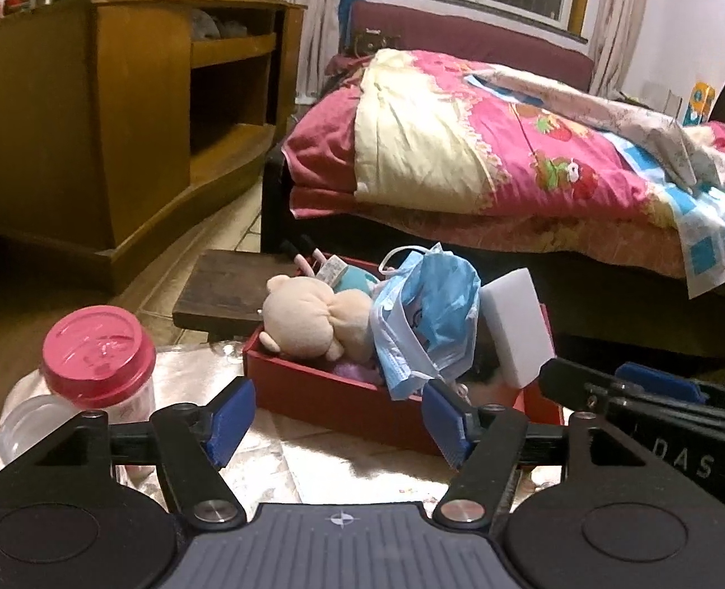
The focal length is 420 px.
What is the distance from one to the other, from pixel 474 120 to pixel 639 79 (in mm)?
2945

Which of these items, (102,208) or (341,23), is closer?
(102,208)

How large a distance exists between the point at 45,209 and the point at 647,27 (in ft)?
11.899

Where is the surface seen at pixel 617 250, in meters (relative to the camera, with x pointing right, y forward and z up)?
(0.406, 0.574, 0.069)

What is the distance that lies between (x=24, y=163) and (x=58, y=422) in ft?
2.559

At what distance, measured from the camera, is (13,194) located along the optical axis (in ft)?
2.223

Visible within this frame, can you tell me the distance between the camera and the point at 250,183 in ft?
4.202

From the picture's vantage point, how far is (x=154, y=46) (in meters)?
0.654

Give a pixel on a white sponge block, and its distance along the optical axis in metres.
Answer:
[516,327], 0.352 metres

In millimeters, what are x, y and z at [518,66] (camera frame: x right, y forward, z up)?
(1055, 2354, 1502)

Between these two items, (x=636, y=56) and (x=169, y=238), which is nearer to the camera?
(x=169, y=238)

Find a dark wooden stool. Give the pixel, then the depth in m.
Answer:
[225, 287], 0.525 m

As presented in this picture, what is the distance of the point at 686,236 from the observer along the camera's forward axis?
1.731 ft

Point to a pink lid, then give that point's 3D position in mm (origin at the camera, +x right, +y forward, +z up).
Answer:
[96,350], at (-165, 221, -35)

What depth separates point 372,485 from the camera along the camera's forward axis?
329 millimetres

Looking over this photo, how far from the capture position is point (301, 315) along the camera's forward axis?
1.126ft

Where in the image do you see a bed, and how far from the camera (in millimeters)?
[511, 153], 533 millimeters

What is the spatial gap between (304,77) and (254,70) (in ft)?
4.067

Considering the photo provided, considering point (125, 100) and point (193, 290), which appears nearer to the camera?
point (193, 290)

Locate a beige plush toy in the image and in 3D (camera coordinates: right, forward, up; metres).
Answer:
[312, 315], at (-0.041, 0.345, -0.018)

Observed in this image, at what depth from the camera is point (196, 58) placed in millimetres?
830

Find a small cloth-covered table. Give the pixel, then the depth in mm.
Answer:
(287, 454), 341 mm

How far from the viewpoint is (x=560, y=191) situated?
521 mm
